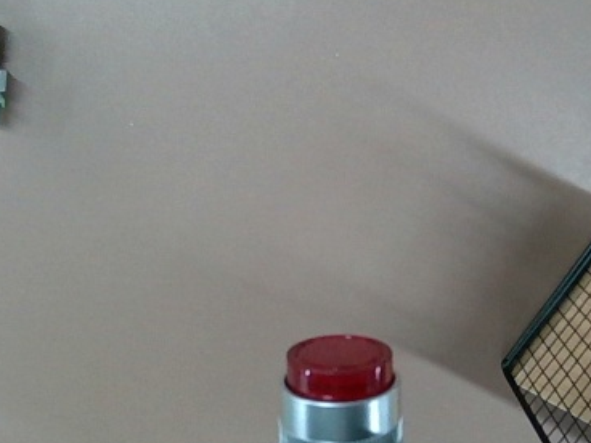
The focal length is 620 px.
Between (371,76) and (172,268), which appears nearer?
(371,76)

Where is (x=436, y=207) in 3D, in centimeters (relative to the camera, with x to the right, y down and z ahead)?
(10.4, -1.0, 45.5)

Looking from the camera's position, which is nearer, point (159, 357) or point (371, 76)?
point (371, 76)

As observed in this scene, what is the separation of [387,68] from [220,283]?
0.653 ft

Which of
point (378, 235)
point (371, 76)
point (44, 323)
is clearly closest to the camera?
point (371, 76)

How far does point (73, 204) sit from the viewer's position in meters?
0.469

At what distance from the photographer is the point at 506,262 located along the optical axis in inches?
18.26

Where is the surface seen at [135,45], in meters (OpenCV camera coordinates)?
(-0.103, -0.115, 0.437)

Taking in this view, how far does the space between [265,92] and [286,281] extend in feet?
0.457

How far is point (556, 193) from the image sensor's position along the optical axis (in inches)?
17.60

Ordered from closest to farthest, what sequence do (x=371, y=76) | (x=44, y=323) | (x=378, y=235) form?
(x=371, y=76) < (x=378, y=235) < (x=44, y=323)

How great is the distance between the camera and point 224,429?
514 millimetres

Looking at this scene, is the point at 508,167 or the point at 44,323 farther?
the point at 44,323

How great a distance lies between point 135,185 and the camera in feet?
1.519

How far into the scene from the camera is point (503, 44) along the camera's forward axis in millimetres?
422

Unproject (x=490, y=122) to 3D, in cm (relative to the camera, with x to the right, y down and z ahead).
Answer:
(13.9, -7.1, 43.6)

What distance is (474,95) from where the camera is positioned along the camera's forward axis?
433 mm

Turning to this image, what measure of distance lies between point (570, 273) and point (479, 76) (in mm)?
169

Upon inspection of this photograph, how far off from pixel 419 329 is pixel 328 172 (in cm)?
14.5

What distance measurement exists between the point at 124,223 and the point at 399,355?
0.231 metres

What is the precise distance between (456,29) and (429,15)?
0.069 ft

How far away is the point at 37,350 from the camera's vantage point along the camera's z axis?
1.650ft

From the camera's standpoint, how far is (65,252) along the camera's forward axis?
48.0 cm
